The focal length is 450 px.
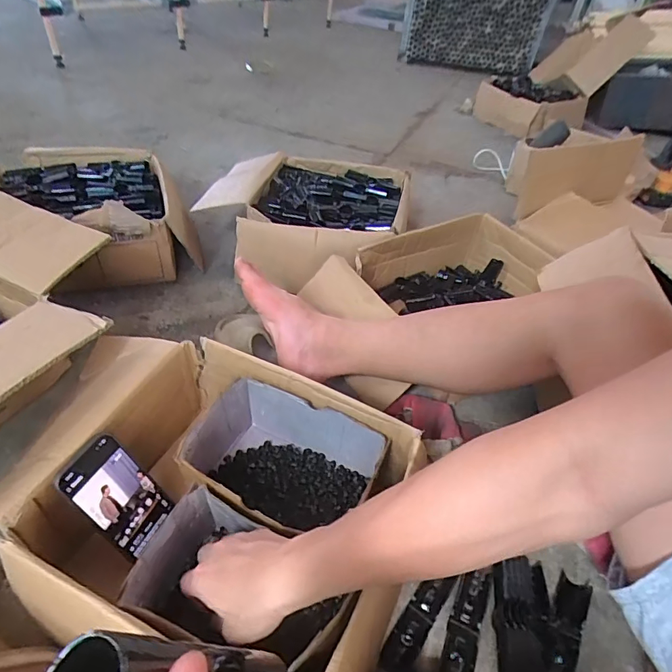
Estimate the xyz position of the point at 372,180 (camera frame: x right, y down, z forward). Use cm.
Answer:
(8.6, -36.9, 107.1)

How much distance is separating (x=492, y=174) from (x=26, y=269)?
52.63 inches

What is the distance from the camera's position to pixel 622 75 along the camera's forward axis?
67.30 inches

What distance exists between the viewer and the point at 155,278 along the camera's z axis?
2.927 feet

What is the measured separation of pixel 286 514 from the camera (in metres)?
0.549

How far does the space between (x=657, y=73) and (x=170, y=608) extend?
7.660 feet

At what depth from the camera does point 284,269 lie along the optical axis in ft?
2.953

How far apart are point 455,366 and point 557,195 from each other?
54.2cm

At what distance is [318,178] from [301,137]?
60.8 centimetres

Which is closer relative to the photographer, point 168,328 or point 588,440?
point 588,440

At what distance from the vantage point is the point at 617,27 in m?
1.591

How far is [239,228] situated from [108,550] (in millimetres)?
580

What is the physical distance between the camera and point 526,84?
164.7 cm

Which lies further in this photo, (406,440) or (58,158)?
(58,158)

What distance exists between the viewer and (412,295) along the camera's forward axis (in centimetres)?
86.2

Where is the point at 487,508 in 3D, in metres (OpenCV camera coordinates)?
(0.101, 0.114, 0.300)

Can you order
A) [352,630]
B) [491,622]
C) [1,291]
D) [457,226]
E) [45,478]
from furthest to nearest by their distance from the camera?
1. [457,226]
2. [1,291]
3. [491,622]
4. [45,478]
5. [352,630]

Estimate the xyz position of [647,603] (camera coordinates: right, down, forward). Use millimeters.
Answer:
(285, 245, 414)

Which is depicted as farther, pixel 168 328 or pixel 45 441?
pixel 168 328

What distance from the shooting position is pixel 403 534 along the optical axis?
0.319m

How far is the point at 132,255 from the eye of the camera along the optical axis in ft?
2.768

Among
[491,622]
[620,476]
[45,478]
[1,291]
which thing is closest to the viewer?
[620,476]

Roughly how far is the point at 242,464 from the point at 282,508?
80mm
